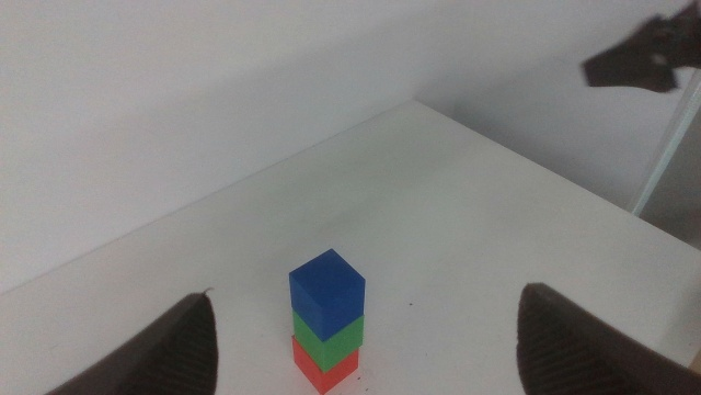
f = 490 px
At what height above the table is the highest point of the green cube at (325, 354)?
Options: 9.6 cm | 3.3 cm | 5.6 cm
9.6 cm

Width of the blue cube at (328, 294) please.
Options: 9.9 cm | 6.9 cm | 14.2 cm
6.9 cm

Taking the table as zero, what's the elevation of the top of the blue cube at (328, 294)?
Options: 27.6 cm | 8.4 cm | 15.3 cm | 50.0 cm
15.3 cm

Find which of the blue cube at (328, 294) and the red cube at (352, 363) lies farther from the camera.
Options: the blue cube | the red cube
the red cube

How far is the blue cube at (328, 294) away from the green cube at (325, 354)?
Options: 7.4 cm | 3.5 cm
7.4 cm

